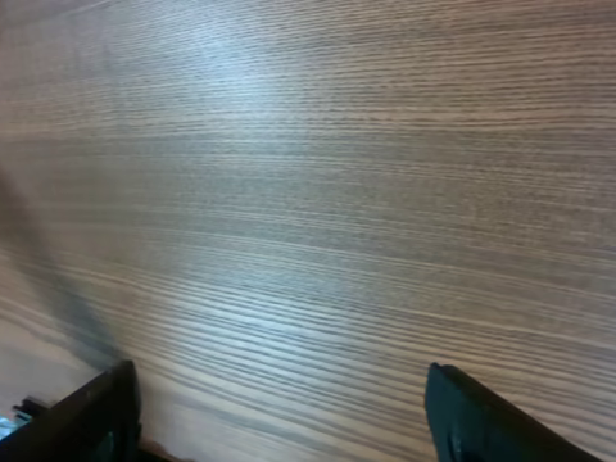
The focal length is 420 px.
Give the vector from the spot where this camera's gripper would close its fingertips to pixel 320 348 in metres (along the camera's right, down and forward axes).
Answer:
(0.013, 0.057, 0.230)

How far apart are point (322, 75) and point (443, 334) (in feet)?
0.617

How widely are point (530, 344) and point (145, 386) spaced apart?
0.365m

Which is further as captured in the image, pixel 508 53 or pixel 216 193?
pixel 216 193

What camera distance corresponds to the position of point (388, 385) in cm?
30.9

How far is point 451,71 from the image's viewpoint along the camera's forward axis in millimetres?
237

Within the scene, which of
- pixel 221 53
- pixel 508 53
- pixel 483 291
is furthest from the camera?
pixel 221 53

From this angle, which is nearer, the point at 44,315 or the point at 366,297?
the point at 366,297

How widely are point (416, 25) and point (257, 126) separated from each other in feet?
0.399

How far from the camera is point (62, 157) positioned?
1.279 feet

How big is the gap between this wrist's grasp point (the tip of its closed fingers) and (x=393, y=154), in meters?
0.196

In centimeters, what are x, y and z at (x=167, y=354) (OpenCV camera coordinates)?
(-13.8, 12.1, 40.3)

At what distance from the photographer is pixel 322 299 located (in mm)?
312

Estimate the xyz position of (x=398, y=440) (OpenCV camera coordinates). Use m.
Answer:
(0.069, 0.160, 0.319)

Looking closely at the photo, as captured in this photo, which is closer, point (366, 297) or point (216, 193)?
point (366, 297)

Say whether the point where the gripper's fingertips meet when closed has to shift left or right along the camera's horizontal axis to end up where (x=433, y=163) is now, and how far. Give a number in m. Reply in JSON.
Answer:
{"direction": "right", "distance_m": 0.079}

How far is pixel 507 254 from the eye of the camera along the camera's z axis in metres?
0.251

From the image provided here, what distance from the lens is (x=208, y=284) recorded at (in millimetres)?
355

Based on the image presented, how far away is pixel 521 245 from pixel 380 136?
0.347 feet

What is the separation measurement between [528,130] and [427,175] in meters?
0.058

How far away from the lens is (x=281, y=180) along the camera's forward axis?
0.300 metres

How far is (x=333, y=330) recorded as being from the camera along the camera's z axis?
31.6cm

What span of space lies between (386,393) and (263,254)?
139 millimetres

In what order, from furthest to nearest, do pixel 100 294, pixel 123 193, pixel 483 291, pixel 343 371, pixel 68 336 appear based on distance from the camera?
pixel 68 336 → pixel 100 294 → pixel 123 193 → pixel 343 371 → pixel 483 291

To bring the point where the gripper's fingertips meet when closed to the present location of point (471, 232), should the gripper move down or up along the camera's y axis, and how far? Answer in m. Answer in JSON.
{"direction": "up", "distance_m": 0.033}

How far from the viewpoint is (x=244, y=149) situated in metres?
0.305

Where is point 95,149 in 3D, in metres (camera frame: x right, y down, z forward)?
(-0.193, -0.074, 0.368)
